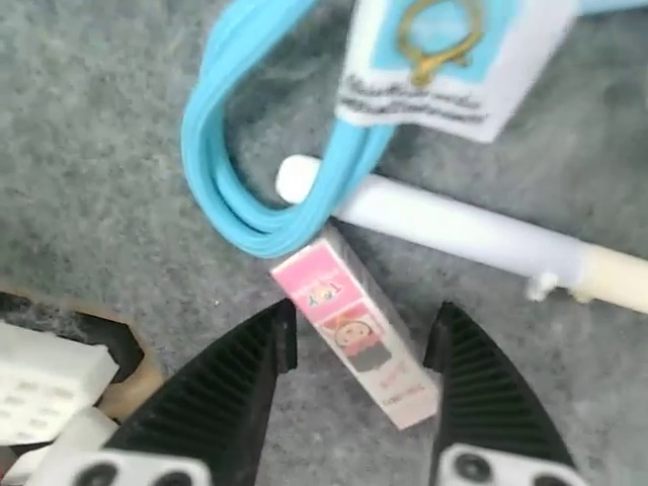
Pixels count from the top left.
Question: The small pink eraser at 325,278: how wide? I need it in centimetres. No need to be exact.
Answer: 2cm

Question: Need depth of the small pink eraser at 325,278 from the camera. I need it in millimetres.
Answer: 105mm

